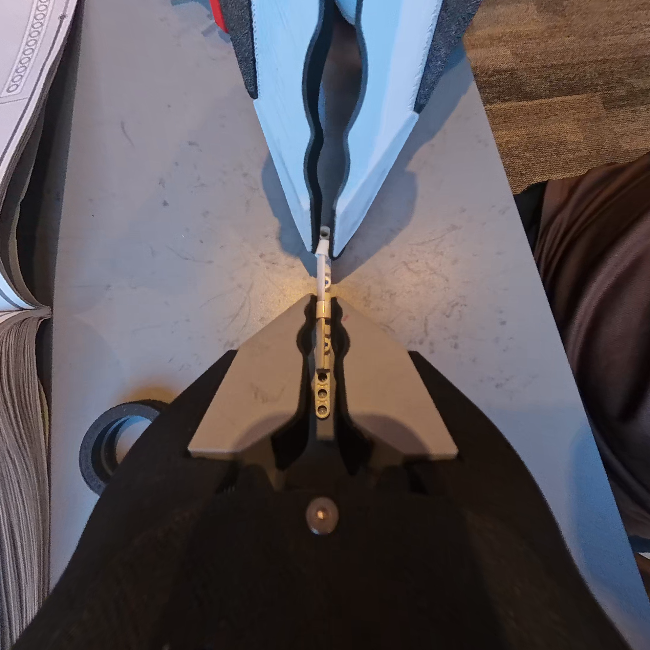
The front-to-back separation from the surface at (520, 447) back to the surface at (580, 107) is 0.88 meters.
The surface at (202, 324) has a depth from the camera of 0.15 meters.
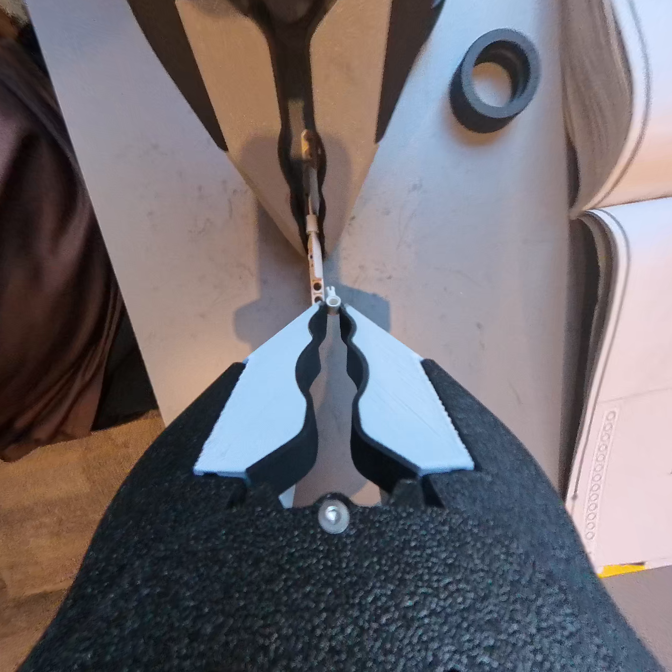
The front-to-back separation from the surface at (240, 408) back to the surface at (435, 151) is 0.09 meters.
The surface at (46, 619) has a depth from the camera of 0.96 meters.
